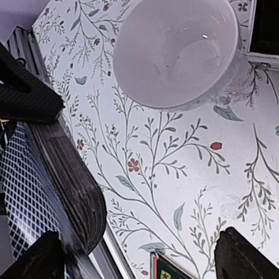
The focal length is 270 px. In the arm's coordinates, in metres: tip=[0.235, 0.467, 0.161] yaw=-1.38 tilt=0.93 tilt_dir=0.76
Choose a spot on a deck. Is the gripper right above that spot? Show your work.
Deck: at (19, 195)
Where the gripper would land: (240, 207)
Gap right in the image ~ -0.044 m
Gap up in the image ~ 0.019 m
Image right, in the arm's axes = (cos(yaw), sin(yaw)) = (cos(-1.38), sin(-1.38)) = (0.190, -0.982)
Image up, in the arm's axes = (-sin(yaw), cos(yaw)) = (0.982, 0.190)
Move = gap right * image right + gap up * image up = -0.044 * (0.190, -0.982) + 0.019 * (0.982, 0.190) = (0.010, 0.047) m
Goal = tip + move = (0.235, 0.467) + (0.010, 0.047) = (0.245, 0.514) m
Distance to move = sqrt(0.010**2 + 0.047**2) = 0.048 m
Lined up (within 0.02 m)? 0.048 >= 0.02, so no
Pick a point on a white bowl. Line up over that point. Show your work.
White bowl: at (175, 43)
Where the gripper would land: (240, 207)
Gap right in the image ~ -0.036 m
Gap up in the image ~ 0.156 m
Image right, in the arm's axes = (cos(yaw), sin(yaw)) = (cos(-1.38), sin(-1.38)) = (0.190, -0.982)
Image up, in the arm's axes = (-sin(yaw), cos(yaw)) = (0.982, 0.190)
Move = gap right * image right + gap up * image up = -0.036 * (0.190, -0.982) + 0.156 * (0.982, 0.190) = (0.146, 0.065) m
Goal = tip + move = (0.235, 0.467) + (0.146, 0.065) = (0.381, 0.532) m
Distance to move = sqrt(0.146**2 + 0.065**2) = 0.160 m
Lined up before the move (within 0.02 m)? 0.160 >= 0.02, so no
